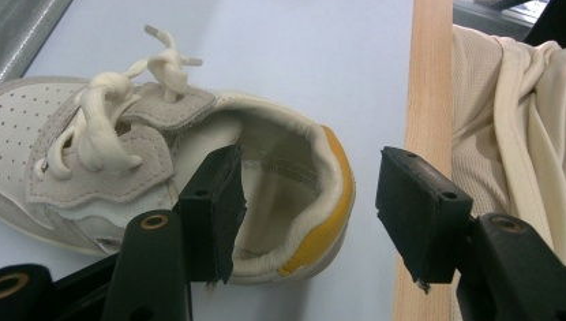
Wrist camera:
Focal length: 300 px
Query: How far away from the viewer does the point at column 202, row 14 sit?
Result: I'd say 7.5 in.
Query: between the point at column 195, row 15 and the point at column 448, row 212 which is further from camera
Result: Farther: the point at column 195, row 15
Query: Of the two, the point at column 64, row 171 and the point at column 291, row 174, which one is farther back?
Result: It would be the point at column 291, row 174.
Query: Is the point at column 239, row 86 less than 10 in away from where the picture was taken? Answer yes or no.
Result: Yes
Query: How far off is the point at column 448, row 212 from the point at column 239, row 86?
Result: Approximately 5.2 in.
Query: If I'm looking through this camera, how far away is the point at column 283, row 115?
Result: Maybe 4.2 in.
